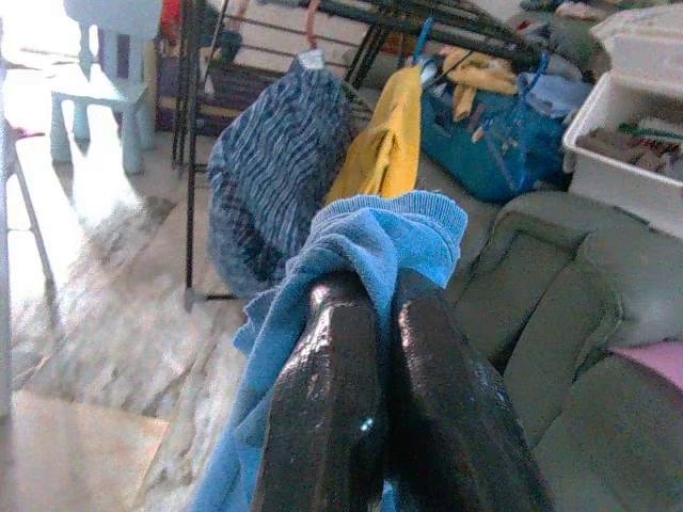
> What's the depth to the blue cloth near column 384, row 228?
3.8in
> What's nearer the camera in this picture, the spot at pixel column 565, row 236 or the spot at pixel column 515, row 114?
the spot at pixel column 565, row 236
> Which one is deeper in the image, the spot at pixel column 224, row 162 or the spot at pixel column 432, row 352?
the spot at pixel column 224, row 162
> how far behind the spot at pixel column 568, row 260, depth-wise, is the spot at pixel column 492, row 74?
10.6in
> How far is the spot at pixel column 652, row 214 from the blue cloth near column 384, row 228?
44.1in
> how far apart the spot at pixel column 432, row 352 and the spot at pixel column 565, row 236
38.7in
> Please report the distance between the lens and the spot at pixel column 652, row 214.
38.5in
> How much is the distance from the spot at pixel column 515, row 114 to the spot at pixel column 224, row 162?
32.5in
